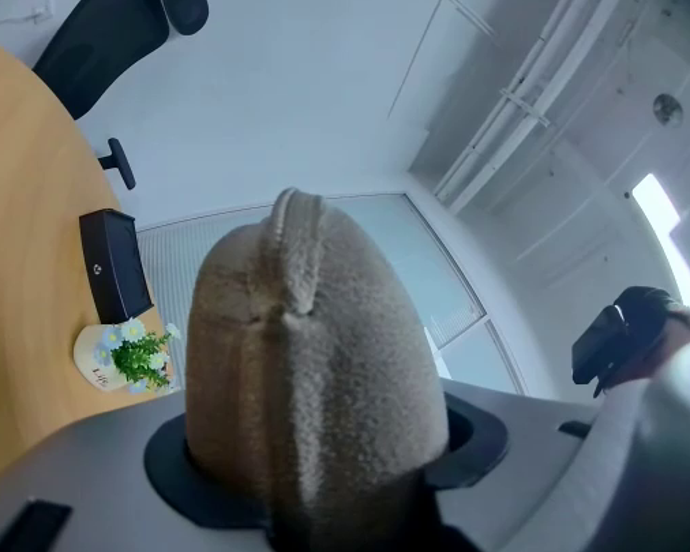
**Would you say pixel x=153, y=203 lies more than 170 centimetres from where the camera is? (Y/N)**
N

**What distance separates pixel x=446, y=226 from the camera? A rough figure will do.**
156 centimetres

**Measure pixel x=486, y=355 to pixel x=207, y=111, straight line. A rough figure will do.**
200 centimetres

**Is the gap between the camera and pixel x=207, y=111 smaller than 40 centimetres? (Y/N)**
N

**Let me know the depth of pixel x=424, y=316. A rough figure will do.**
108 centimetres

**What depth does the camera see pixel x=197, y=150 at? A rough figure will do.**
82 centimetres

